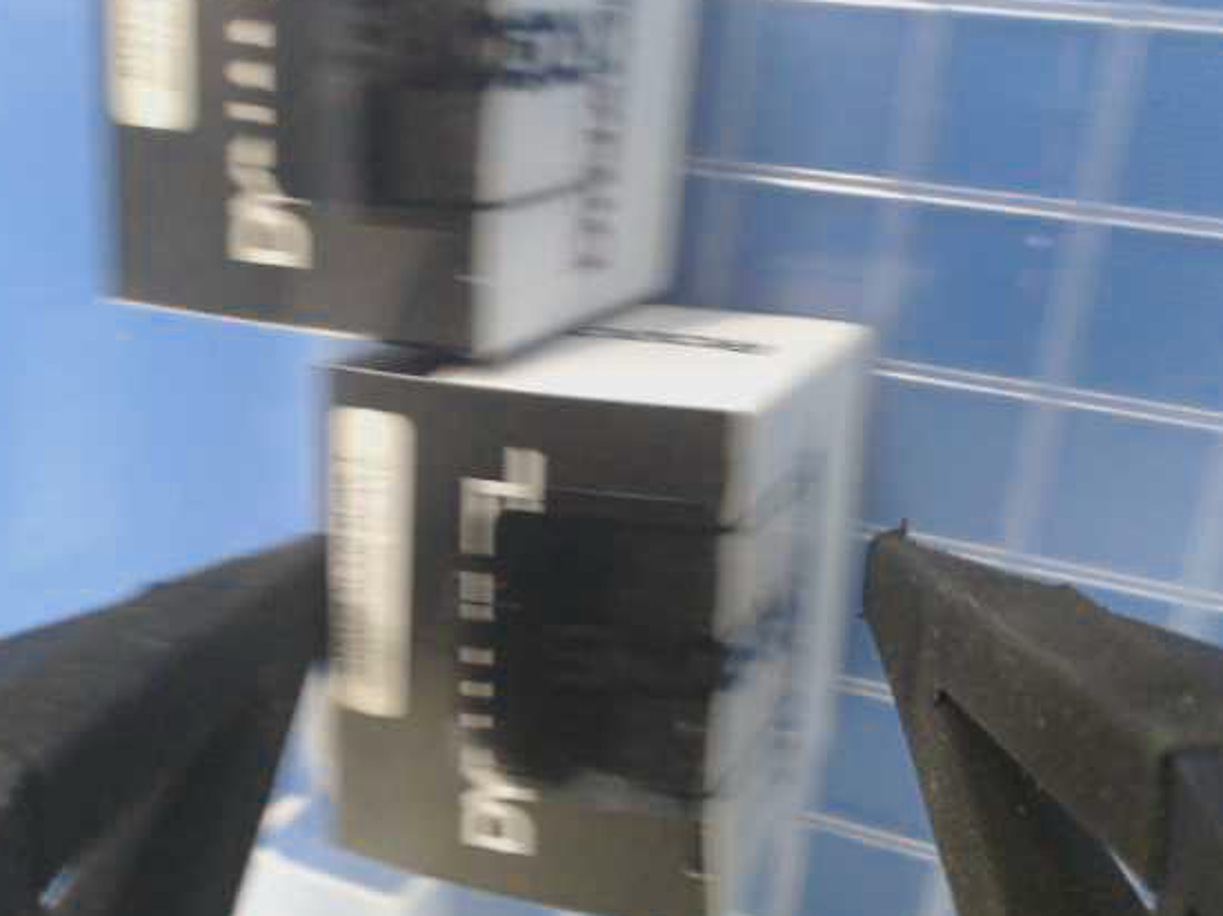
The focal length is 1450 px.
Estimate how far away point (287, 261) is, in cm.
15.0
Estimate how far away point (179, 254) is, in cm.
15.5
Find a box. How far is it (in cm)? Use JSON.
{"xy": [403, 163], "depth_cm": 14.3}
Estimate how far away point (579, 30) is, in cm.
14.9
